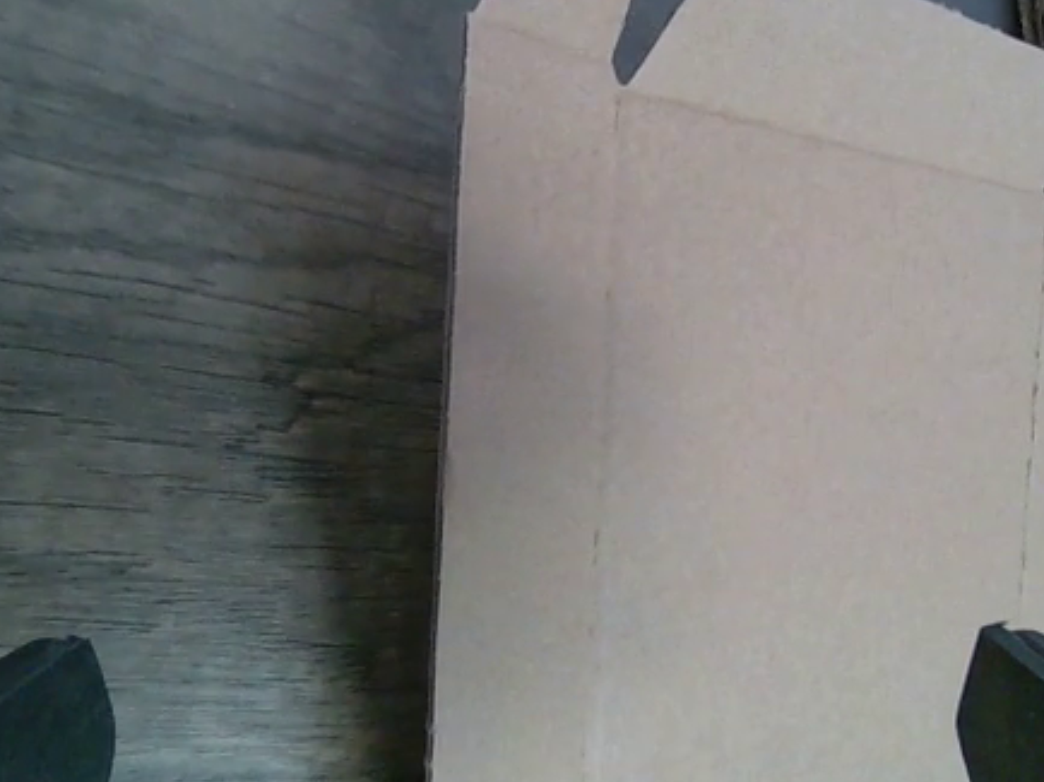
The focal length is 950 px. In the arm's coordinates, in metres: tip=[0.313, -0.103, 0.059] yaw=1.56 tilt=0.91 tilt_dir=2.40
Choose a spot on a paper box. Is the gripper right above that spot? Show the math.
Paper box: pixel (785, 424)
Going straight down, the gripper lands at: (299, 648)
Error right in the picture: about 0.091 m
Error up in the picture: about 0.037 m
Picture right, in the arm's axes = (cos(yaw), sin(yaw)) = (cos(1.56), sin(1.56)) = (0.011, 1.000)
Picture up, in the arm's axes = (-sin(yaw), cos(yaw)) = (-1.000, 0.011)
Move = error right * picture right + error up * picture up = 0.091 * (0.011, 1.000) + 0.037 * (-1.000, 0.011) = (-0.036, 0.091) m
Goal = tip + move = (0.313, -0.103) + (-0.036, 0.091) = (0.277, -0.012) m
Distance to move = sqrt((-0.036)^2 + 0.091^2) = 0.098 m
Lined up (within 0.02 m)? 0.098 >= 0.02, so no
